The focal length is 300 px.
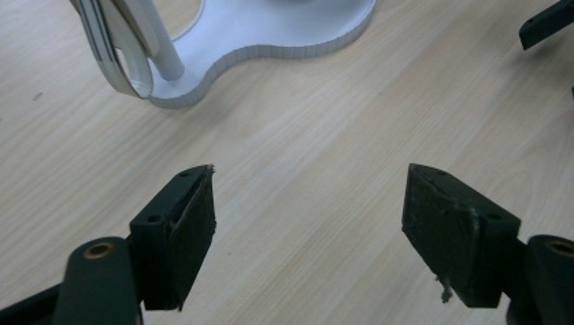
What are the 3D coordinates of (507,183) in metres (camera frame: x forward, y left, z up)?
(0.226, -0.169, -0.016)

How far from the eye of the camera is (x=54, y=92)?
0.808 feet

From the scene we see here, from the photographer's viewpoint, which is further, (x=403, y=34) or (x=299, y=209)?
(x=403, y=34)

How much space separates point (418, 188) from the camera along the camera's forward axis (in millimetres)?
90

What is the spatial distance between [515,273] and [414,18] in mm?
285

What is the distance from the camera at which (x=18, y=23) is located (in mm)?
272

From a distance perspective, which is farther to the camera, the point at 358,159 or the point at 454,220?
the point at 358,159

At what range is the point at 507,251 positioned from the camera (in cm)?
6.7

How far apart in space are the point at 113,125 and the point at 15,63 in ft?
0.373

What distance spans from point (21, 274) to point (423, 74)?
342mm

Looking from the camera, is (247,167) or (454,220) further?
(247,167)

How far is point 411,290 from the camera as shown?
198 millimetres

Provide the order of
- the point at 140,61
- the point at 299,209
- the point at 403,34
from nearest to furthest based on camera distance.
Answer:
the point at 140,61 < the point at 299,209 < the point at 403,34

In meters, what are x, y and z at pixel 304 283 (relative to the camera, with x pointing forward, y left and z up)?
(0.198, -0.012, -0.081)

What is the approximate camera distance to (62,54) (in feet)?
0.855

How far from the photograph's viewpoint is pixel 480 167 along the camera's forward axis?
9.06 inches

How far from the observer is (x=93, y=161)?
226mm

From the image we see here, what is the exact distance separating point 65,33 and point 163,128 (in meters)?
0.144

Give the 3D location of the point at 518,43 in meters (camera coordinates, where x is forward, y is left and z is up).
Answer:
(0.278, -0.218, 0.112)

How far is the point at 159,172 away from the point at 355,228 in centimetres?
15.1

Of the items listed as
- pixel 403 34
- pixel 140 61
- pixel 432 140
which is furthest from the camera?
pixel 403 34

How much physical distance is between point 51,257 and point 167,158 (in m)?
0.101

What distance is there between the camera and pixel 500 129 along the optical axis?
0.243 m
